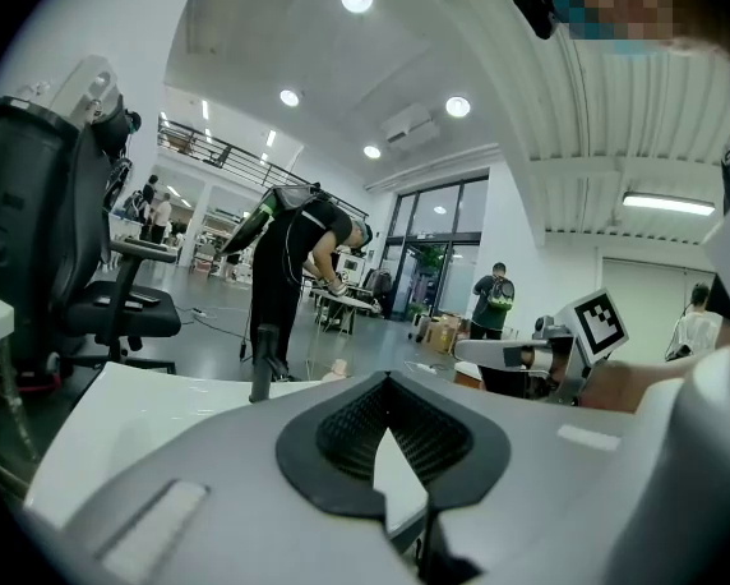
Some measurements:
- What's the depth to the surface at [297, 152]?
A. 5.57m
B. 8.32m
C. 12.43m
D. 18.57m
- A.
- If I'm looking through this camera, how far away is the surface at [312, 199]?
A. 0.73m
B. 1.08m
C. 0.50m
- B.
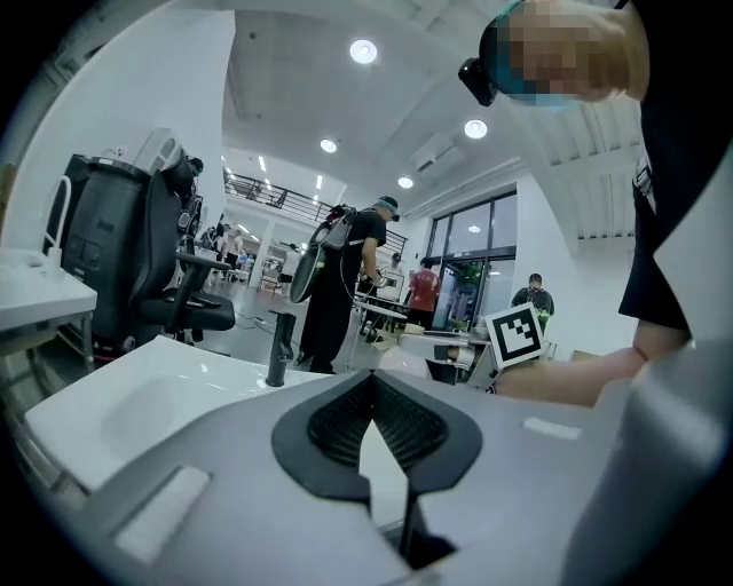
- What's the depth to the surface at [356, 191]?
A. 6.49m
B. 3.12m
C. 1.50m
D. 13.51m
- A.
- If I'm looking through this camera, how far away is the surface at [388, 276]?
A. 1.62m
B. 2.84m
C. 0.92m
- B.
